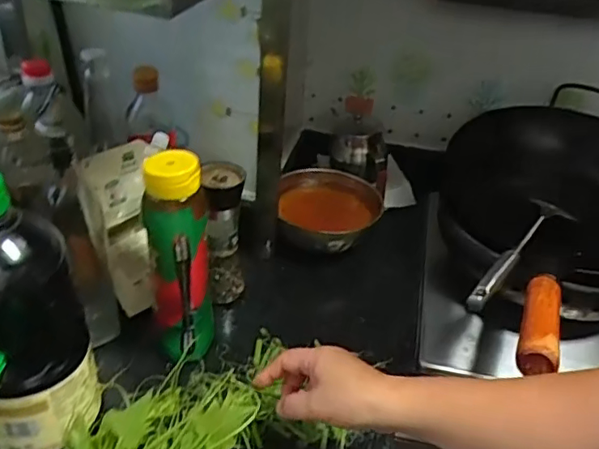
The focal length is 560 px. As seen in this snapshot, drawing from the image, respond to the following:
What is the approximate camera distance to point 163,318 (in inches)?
24.74

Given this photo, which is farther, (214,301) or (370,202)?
(370,202)

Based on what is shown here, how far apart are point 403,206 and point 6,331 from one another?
2.095ft

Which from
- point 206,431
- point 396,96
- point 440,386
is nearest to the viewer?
point 440,386

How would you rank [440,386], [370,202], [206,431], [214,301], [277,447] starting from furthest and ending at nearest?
[370,202] > [214,301] > [277,447] > [206,431] > [440,386]

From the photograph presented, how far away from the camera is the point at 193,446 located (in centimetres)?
47.6

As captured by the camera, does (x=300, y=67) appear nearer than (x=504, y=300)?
No

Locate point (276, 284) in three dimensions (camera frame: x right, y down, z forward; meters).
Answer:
(-0.032, 0.083, 0.776)

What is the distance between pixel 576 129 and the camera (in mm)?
806

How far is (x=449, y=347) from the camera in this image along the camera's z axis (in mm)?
679

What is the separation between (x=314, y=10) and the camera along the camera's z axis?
3.048 ft

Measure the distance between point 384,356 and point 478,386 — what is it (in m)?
0.262

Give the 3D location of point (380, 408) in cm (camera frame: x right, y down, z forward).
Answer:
(6.4, 14.5, 44.4)

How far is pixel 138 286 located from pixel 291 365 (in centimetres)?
28.4

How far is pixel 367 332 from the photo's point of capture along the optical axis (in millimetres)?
709

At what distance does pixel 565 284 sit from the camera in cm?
62.4

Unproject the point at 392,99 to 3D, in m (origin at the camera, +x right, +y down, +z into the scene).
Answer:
(0.170, -0.227, 1.009)

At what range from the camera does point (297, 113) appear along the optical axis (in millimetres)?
1065

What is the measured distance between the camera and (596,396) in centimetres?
37.9

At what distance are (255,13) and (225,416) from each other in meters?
0.471

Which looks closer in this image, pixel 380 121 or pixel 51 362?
pixel 51 362

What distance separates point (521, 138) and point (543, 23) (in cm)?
15.9

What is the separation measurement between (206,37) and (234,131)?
139 millimetres
